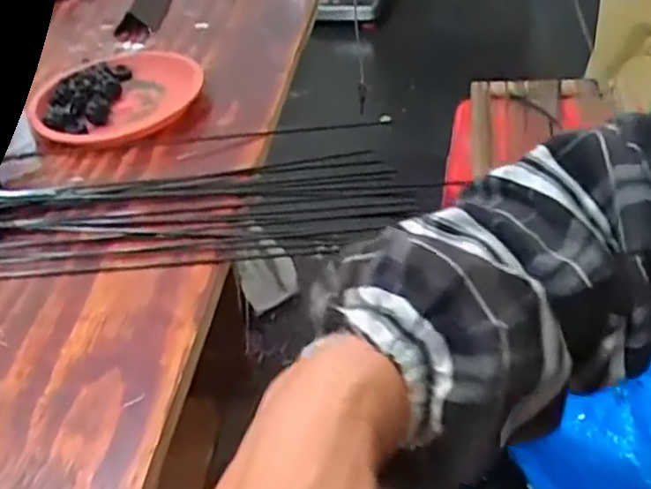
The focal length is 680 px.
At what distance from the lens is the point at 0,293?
454 millimetres

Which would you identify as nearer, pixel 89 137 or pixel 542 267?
pixel 542 267

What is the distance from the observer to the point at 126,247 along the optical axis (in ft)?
1.559

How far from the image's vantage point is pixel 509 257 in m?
0.263

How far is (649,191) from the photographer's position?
0.262 m

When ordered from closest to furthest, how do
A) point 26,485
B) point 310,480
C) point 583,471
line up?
point 310,480 → point 26,485 → point 583,471

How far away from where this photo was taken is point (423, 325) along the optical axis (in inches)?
9.07

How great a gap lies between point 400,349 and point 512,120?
889 millimetres

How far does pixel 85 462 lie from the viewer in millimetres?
352

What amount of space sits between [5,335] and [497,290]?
0.324 metres

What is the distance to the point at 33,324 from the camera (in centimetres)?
42.8

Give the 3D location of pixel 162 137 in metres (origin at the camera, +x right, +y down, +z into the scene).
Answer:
(-0.136, -0.090, 0.571)

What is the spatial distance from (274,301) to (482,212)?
1.213 metres

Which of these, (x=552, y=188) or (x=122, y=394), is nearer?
(x=552, y=188)

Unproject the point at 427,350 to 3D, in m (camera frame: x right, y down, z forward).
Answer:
(0.035, 0.036, 0.232)

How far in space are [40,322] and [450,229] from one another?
28.2 cm

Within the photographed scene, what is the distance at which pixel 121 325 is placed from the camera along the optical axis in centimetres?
41.6

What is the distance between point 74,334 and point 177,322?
0.063 m

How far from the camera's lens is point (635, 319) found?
27.4 centimetres

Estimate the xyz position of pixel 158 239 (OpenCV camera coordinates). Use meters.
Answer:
(-0.117, -0.003, 0.477)

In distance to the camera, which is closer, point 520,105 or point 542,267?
point 542,267

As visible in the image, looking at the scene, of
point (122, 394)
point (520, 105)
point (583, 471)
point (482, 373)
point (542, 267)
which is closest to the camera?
point (482, 373)

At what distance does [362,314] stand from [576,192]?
0.107 metres
